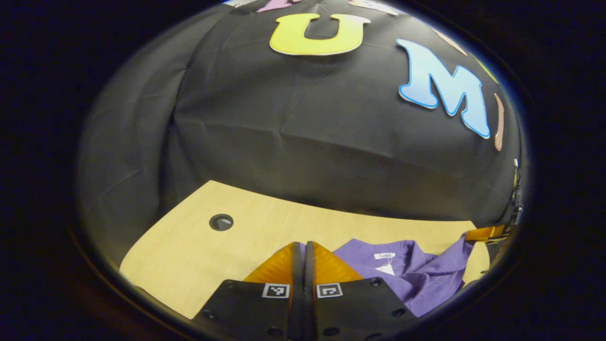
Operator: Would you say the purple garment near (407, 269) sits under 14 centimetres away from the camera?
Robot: No
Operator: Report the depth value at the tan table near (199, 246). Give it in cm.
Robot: 22.2
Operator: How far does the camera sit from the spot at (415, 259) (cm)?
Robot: 22.6
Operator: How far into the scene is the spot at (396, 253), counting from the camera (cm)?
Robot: 27.0
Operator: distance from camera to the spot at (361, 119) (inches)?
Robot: 13.8
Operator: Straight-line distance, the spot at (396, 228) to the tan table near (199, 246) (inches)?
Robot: 20.2
